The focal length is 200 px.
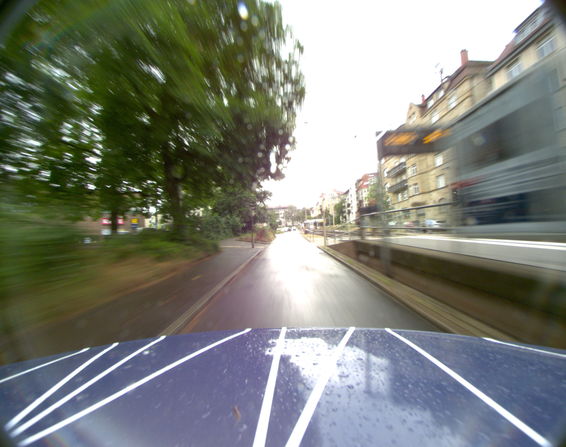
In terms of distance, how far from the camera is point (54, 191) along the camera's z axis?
15.1 metres

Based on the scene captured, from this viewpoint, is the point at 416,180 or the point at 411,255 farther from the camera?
the point at 416,180

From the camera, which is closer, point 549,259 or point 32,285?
point 549,259

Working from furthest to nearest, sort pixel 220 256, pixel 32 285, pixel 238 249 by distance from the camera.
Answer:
pixel 238 249, pixel 220 256, pixel 32 285

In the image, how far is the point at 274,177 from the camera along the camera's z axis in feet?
29.0

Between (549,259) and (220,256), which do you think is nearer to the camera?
(549,259)

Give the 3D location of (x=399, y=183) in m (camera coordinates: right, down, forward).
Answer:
(22.64, -7.69, 39.24)

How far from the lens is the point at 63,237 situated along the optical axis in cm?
421

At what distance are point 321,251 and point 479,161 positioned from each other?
366 inches

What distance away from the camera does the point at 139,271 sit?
5966mm

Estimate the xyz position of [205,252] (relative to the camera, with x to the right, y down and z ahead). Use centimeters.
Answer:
(-387, 146, 1004)

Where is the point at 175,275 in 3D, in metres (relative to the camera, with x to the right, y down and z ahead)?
(-3.72, 1.80, 6.93)

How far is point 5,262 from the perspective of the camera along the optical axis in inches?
125

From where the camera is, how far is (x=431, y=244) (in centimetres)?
526

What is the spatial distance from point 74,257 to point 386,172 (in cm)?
5217

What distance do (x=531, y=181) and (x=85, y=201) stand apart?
1001 inches

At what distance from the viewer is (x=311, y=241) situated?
1874 cm

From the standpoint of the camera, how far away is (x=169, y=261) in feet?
24.5

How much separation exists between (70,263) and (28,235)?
137 centimetres

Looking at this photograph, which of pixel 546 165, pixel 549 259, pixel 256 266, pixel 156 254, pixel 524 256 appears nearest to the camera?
pixel 546 165

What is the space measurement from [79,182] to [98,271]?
18.1 meters

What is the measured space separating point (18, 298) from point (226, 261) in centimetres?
653

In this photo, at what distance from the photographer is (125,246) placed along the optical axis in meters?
6.74
